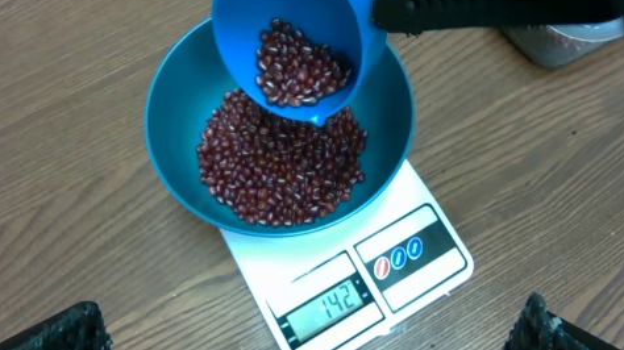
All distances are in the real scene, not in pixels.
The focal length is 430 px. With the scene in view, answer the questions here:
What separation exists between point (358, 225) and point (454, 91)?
161 mm

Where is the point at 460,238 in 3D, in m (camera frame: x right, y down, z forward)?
(0.116, 0.050, 0.335)

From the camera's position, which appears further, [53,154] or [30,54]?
[30,54]

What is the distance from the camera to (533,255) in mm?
329

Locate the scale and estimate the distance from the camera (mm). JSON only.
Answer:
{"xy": [421, 248], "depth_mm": 315}

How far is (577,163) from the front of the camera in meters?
0.36

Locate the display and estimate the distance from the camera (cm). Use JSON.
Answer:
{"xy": [325, 304], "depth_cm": 30.2}

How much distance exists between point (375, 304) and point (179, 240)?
16.0 cm

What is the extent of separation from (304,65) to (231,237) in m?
0.15

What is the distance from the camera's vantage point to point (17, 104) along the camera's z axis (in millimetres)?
392

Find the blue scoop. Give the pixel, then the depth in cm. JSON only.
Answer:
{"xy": [294, 29], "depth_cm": 23.1}

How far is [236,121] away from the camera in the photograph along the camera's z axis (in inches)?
12.41

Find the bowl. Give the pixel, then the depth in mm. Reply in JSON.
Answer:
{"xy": [178, 136], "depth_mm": 296}

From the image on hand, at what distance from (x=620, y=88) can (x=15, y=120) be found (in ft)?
1.80

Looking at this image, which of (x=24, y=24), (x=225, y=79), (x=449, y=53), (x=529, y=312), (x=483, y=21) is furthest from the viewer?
(x=24, y=24)

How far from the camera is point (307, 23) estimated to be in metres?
0.23

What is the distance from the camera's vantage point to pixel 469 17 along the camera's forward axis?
151 mm

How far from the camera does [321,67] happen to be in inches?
8.67

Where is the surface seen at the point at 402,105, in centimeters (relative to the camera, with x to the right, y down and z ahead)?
(5.9, -4.5, 27.8)

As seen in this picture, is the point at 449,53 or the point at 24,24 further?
the point at 24,24

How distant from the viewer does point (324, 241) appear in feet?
1.03
